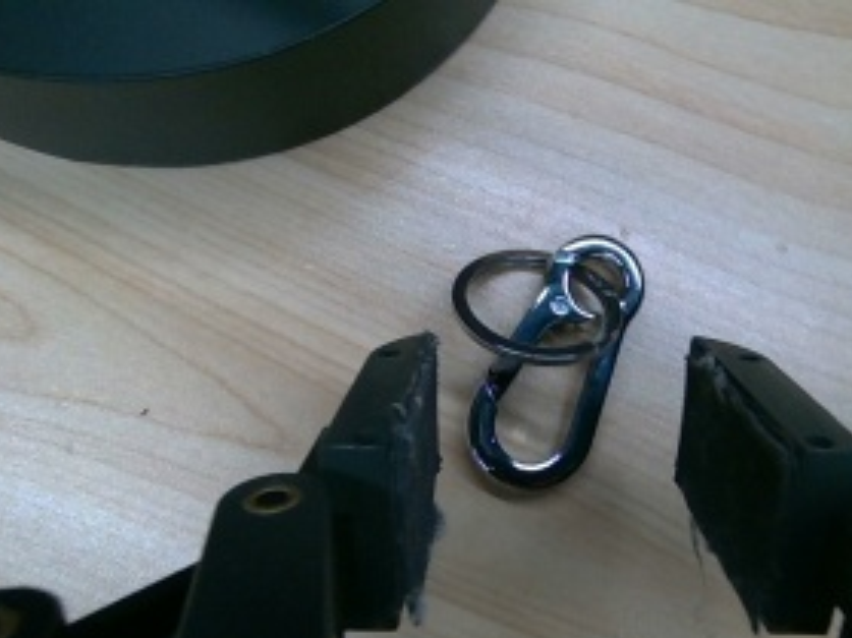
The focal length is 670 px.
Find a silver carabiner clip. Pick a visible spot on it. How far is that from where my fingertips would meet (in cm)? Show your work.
Where the fingertips would meet: pixel (558, 404), depth ~ 11.2 cm
Silver carabiner clip: pixel (566, 267), depth ~ 12.5 cm
Forward = object depth - fingertip depth = 12.5 - 11.2 = 1.3 cm
Right of the fingertips ~ 0.3 cm
Down from the fingertips ~ -2.5 cm
Straight-line distance = sqrt(forward**2 + right**2 + down**2) = sqrt(1.3**2 + 0.3**2 + (-2.5)**2) = 2.8 cm
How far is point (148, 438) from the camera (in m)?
0.116
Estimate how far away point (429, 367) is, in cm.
9.2
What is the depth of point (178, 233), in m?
0.121
